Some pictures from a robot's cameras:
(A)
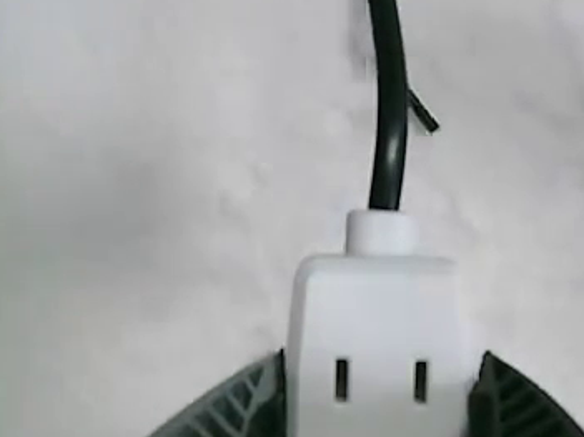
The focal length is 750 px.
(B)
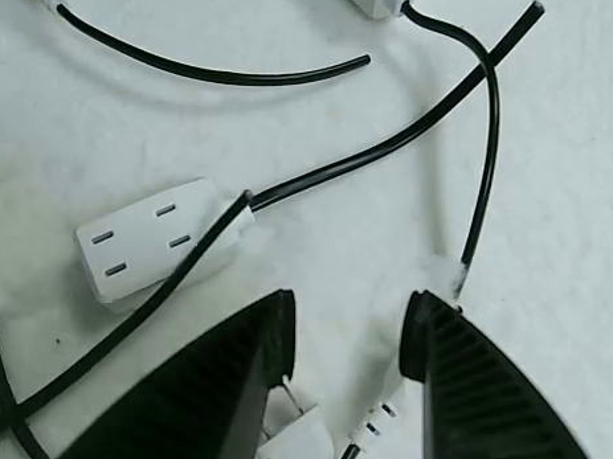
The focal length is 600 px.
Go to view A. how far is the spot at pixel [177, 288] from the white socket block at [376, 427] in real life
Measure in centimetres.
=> 14.4 centimetres
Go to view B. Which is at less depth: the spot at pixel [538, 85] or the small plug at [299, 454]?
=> The small plug at [299, 454]
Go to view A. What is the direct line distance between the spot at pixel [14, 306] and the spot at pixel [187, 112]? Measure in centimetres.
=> 9.2 centimetres
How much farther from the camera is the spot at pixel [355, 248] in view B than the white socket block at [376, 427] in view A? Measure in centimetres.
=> 9.4 centimetres
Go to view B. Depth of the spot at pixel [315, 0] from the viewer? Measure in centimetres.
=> 24.7 centimetres
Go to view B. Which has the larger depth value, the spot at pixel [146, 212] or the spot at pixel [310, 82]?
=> The spot at pixel [310, 82]
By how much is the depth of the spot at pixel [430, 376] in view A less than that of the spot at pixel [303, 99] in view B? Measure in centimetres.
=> 11.4 centimetres
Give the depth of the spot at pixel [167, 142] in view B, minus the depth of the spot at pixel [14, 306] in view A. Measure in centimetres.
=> -3.7 centimetres
